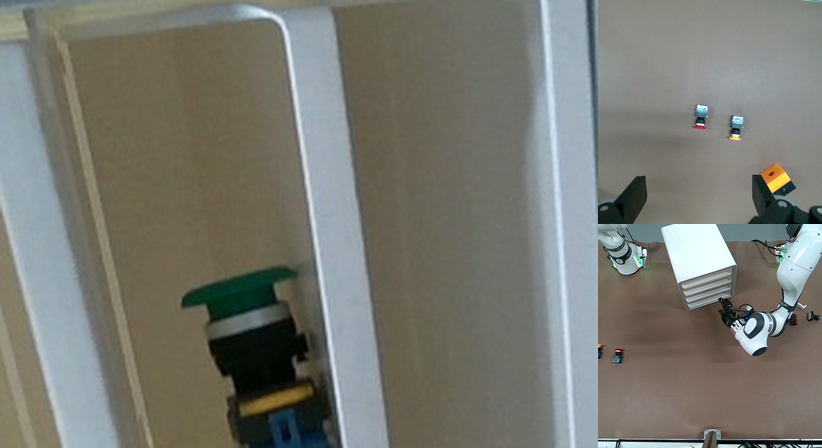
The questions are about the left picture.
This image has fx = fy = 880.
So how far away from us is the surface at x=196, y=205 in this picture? 599 millimeters.
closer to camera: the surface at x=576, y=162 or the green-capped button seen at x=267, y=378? The surface at x=576, y=162.
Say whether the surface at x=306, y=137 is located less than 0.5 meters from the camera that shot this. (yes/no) Yes.
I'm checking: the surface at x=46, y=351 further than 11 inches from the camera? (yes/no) No.
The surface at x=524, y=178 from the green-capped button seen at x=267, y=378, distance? 105 millimeters.
